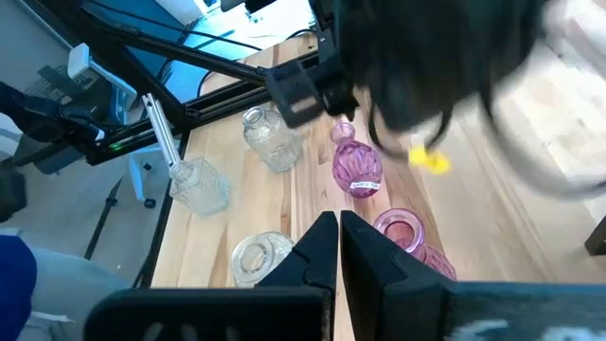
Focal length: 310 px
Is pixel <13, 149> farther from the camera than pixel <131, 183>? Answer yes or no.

No.

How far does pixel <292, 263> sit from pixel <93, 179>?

Approximately 2.74m.

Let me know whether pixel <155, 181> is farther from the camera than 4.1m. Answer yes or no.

No.

